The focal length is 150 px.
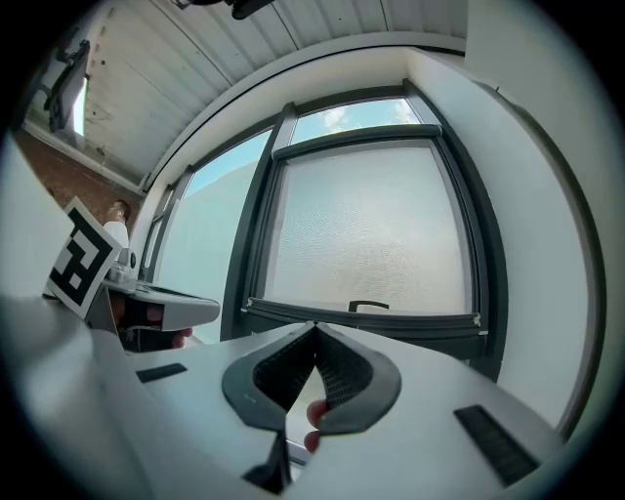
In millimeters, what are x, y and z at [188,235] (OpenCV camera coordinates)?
(-1078, -126, 1026)

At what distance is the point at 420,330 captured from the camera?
1.102 feet

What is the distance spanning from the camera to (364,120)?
2.383 feet

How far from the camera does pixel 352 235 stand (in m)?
0.55

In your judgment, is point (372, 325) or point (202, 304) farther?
point (372, 325)

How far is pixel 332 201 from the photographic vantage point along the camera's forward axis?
2.034 ft

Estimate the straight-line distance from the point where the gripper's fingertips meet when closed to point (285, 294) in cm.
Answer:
49.8

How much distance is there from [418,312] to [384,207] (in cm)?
39.8

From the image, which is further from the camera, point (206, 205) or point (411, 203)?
point (206, 205)

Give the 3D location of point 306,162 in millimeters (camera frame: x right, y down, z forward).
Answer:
(-53, -488, 745)

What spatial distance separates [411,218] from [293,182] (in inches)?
23.16

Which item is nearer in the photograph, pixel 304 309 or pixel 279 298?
pixel 304 309

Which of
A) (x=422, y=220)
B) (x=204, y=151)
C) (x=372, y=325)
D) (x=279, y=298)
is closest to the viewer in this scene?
(x=372, y=325)

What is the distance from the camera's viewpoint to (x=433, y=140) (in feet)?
1.50

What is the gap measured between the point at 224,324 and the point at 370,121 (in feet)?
4.34

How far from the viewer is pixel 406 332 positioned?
34.9 centimetres

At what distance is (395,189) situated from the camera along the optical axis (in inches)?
21.17

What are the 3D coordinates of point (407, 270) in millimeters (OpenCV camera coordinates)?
(308, 65, 447)

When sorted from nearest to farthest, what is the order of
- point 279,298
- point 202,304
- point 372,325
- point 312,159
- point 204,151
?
point 202,304, point 372,325, point 279,298, point 312,159, point 204,151

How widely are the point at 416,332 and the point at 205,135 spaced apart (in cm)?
222.8

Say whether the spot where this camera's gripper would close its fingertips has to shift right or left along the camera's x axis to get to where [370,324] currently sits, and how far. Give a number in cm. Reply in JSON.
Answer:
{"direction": "right", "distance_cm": 16.9}

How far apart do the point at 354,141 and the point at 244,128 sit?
1.26 metres

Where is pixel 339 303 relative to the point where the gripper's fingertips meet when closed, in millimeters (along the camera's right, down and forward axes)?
(89, 130, 386)

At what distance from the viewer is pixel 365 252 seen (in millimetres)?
513

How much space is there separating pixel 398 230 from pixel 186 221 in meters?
1.69

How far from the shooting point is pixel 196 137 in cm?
112.5

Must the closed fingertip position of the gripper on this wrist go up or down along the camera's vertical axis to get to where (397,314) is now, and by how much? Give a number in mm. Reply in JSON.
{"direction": "down", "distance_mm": 150}
